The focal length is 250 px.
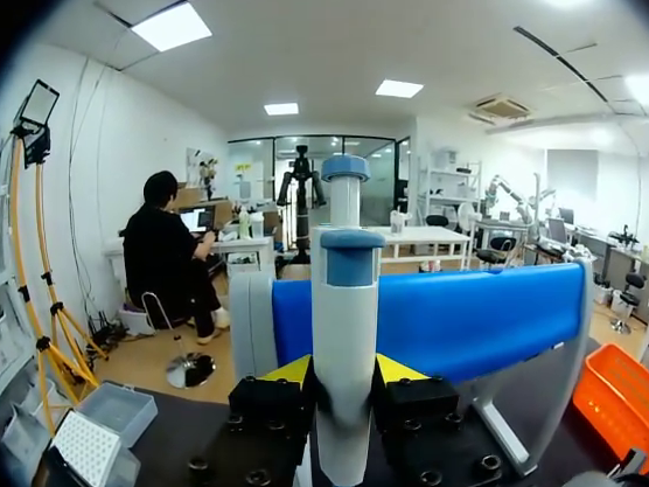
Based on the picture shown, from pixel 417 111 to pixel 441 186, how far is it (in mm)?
1529

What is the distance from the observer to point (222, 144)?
5024 millimetres

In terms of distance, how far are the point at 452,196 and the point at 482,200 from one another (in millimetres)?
658

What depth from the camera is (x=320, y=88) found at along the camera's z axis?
3274 millimetres

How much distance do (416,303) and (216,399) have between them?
148.1 centimetres

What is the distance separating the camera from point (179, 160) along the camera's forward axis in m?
3.273

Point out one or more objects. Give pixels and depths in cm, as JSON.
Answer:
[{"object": "blue stand", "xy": [470, 315], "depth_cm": 11.8}, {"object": "pipette", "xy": [344, 324], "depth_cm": 8.1}]

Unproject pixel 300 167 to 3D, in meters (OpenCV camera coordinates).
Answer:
(-0.291, -0.907, 2.858)

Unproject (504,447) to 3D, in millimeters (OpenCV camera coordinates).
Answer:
(239, 270, 175)

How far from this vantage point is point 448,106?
3.399m

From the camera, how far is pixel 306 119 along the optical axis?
196.56 inches

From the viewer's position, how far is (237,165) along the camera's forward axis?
18.133 ft

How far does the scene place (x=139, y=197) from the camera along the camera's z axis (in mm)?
2337

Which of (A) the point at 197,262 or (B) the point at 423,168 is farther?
(B) the point at 423,168

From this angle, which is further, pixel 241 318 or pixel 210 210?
pixel 210 210

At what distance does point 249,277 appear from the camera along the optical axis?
114 millimetres

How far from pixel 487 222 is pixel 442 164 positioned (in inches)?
76.67
